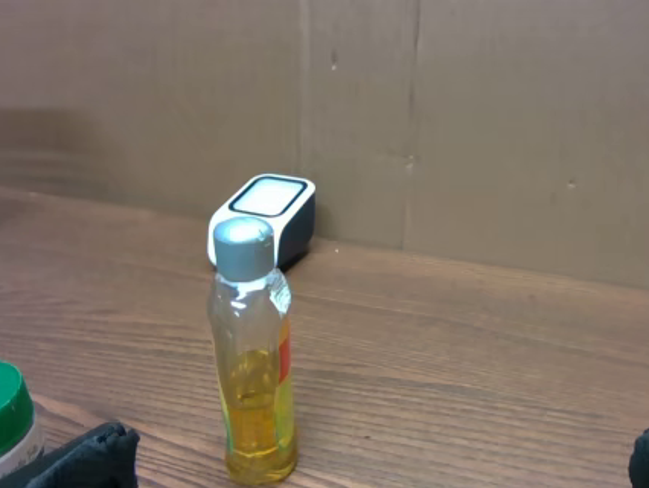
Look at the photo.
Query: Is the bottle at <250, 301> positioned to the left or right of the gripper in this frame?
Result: Going by the photo, left.
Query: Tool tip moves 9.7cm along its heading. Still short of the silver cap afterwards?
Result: Yes
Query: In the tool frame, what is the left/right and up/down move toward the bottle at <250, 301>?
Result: Go 7.9cm left and 5.4cm down.
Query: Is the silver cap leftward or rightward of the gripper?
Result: Hmm, left.
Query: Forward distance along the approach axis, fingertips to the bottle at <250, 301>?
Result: It's 16.0cm.
